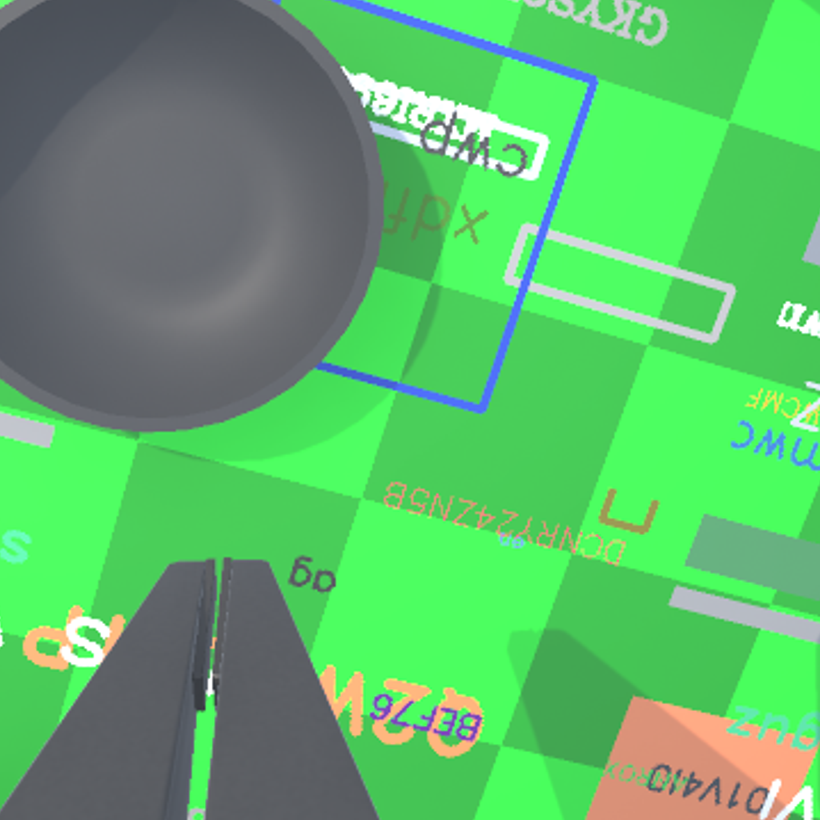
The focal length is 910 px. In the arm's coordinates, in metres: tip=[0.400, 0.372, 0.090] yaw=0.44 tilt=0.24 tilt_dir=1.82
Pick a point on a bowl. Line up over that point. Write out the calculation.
Bowl: pixel (147, 197)
Where the gripper would land: (232, 387)
Error right in the picture: about -0.017 m
Error up in the picture: about 0.038 m
Picture right, in the arm's axes = (cos(yaw), sin(yaw)) = (cos(0.44), sin(0.44)) = (0.905, 0.426)
Picture up, in the arm's axes = (-sin(yaw), cos(yaw)) = (-0.426, 0.905)
Move = error right * picture right + error up * picture up = -0.017 * (0.905, 0.426) + 0.038 * (-0.426, 0.905) = (-0.032, 0.027) m
New position = tip + move = (0.400, 0.372) + (-0.032, 0.027) = (0.368, 0.399) m
Length of the move = sqrt((-0.032)^2 + 0.027^2) = 0.042 m
Lined up before the move (within 0.02 m)? 0.042 >= 0.02, so no
